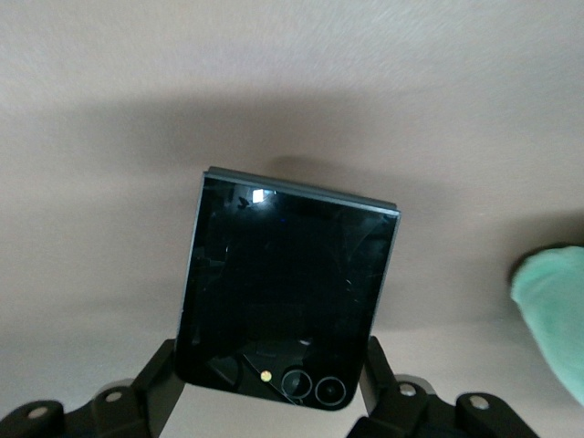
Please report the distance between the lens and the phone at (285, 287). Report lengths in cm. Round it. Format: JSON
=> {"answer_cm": 13}
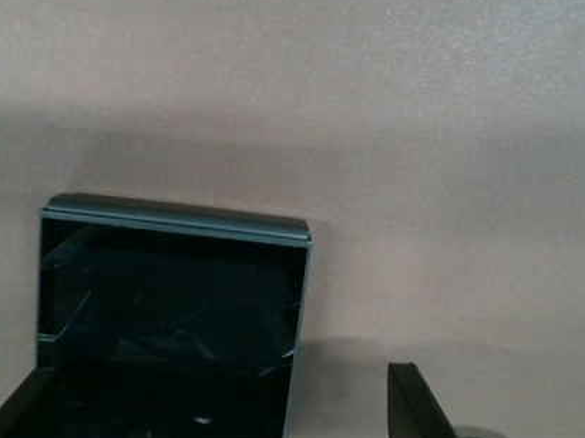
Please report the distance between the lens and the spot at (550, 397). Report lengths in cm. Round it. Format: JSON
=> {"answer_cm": 17}
